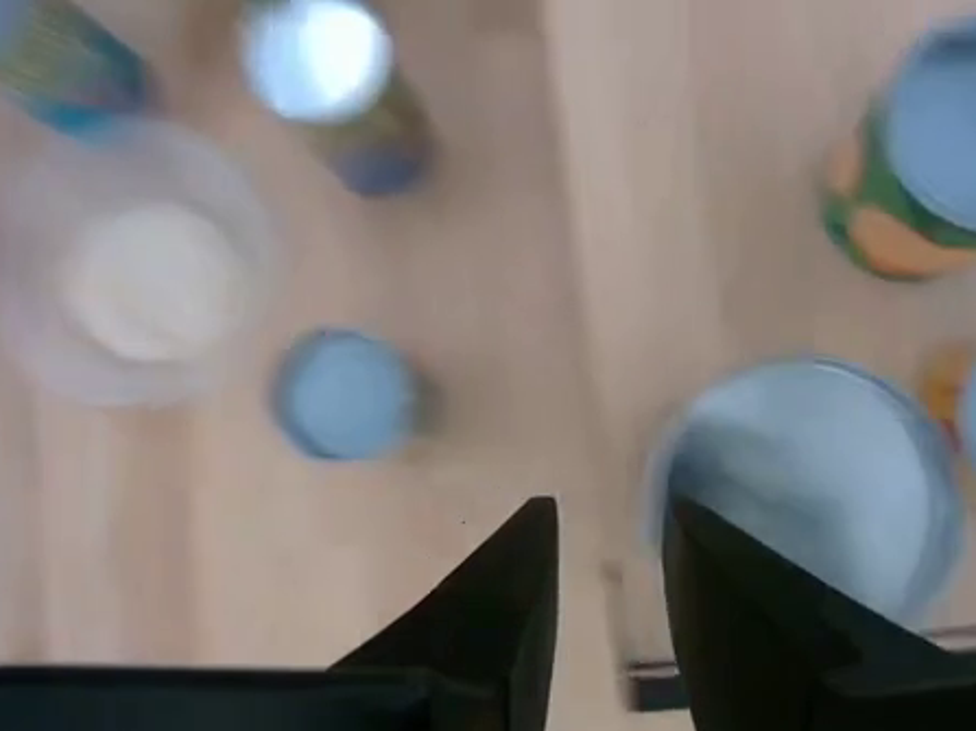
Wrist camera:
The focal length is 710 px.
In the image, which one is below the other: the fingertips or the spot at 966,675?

the spot at 966,675

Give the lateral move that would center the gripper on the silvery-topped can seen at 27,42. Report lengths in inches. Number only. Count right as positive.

-10.7

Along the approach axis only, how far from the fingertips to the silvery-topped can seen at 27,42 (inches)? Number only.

11.7

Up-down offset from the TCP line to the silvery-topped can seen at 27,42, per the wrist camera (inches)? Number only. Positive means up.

4.1

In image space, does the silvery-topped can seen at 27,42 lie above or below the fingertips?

above

